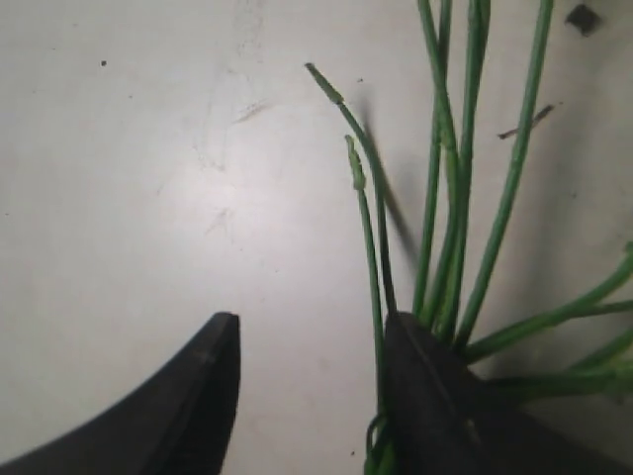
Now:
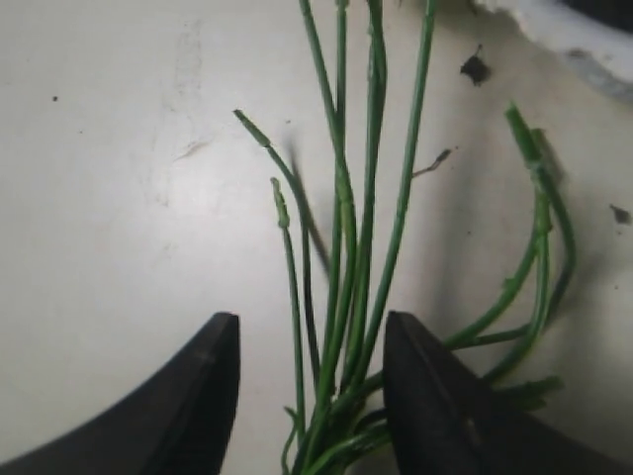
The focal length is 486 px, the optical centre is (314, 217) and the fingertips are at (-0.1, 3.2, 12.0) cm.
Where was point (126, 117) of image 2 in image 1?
[179, 80]
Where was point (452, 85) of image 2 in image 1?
[556, 36]
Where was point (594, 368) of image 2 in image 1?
out of view
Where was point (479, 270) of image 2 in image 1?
[584, 235]
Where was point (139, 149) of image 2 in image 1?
[193, 114]
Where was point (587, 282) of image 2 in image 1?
out of view
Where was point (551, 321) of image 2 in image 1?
out of view
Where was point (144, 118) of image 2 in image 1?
[199, 81]
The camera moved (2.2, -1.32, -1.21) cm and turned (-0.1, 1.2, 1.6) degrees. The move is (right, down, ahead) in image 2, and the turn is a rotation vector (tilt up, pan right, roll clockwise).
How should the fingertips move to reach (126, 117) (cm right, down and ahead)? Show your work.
Match in image 1: (179, 80)
Lens distortion: small
With the camera's turn undone = (179, 80) rotated by (0.1, -1.2, -1.6) degrees = (164, 82)
Disparity in x = 164 - 126 = 38 px
Pixels from centre = 164 - 314 = -150 px
Depth = (focal length * move right - pixels from centre * move ahead) / disparity = (486 * 2.2 - (-150) * (-1.21)) / 38 = (1069.2 - 181.5) / 38 = 887.7 / 38 = 23.4 cm
Right of the camera = (x - centre x) * depth / focal length = (126 - 314) * 23.4 / 486 = -9.1 cm
Down from the camera = (y - centre y) * depth / focal length = (117 - 217) * 23.4 / 486 = -4.8 cm
From the fingertips = (right, down, depth) - fingertips = (-9.1, -4.8, 23.4) - (-0.1, 3.2, 12.0) = (-9.0, -8.0, 11.4) cm
Is that point where the fingertips would close? no
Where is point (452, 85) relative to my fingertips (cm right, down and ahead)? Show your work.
Match in image 1: (556, 36)
Lens distortion: small
With the camera's turn undone = (556, 36) rotated by (0.1, -1.2, -1.6) degrees = (538, 30)
Disparity in x = 538 - 452 = 86 px
Pixels from centre = 538 - 314 = 224 px
Depth = (focal length * move right - pixels from centre * move ahead) / disparity = (486 * 2.2 - 224 * (-1.21)) / 86 = (1069.2 - (-271.04)) / 86 = 1340.24 / 86 = 15.6 cm
Right of the camera = (x - centre x) * depth / focal length = (452 - 314) * 15.6 / 486 = 4.4 cm
Down from the camera = (y - centre y) * depth / focal length = (85 - 217) * 15.6 / 486 = -4.2 cm
From the fingertips = (right, down, depth) - fingertips = (4.4, -4.2, 15.6) - (-0.1, 3.2, 12.0) = (4.5, -7.4, 3.6) cm
Is that point where the fingertips would close? no
